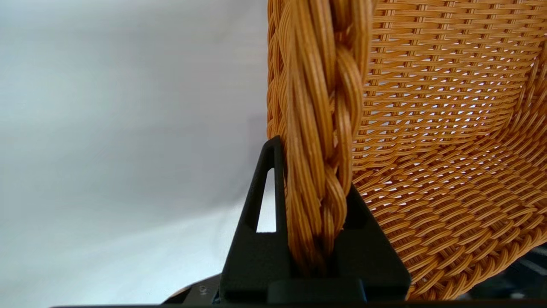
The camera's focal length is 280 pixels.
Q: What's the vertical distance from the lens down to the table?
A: About 0.192 m.
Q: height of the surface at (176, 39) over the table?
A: About 0.000 m.
